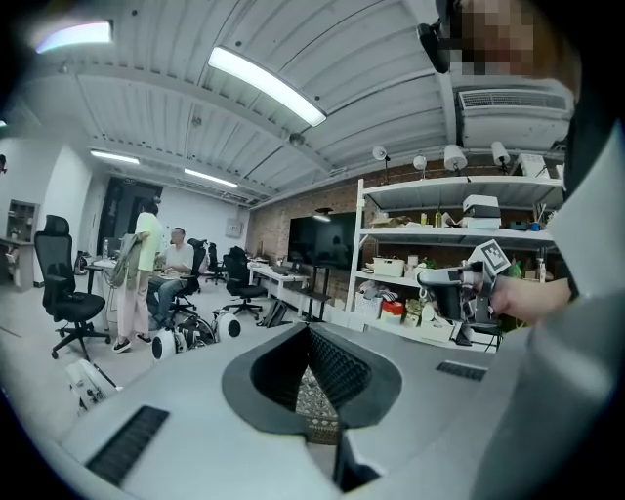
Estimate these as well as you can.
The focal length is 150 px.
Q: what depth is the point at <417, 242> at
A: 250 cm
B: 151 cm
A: B
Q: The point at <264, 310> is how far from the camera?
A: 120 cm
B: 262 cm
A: B
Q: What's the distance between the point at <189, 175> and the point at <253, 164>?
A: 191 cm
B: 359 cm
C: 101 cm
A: A
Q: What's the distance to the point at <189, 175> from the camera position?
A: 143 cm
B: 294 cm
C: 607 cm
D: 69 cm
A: B
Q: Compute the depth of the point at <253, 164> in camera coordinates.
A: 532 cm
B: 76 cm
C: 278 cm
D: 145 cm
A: C
